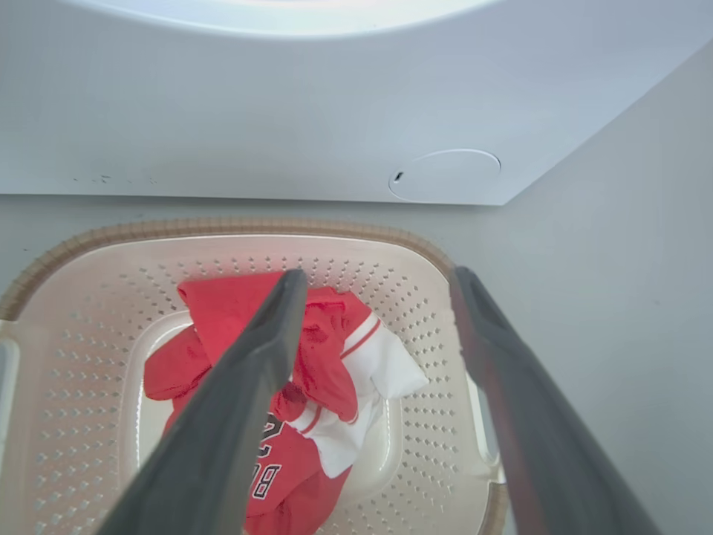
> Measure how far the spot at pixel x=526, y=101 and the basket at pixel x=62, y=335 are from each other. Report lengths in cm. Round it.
37
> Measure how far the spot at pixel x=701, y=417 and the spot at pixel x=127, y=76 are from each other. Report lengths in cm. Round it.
70
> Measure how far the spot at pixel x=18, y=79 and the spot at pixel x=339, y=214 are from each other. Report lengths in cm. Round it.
28
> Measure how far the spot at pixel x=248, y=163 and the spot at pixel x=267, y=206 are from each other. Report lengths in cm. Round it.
9
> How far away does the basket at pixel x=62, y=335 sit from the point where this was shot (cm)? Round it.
26
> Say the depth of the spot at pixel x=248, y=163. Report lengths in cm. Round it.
33
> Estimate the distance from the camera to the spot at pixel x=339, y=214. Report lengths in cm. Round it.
43
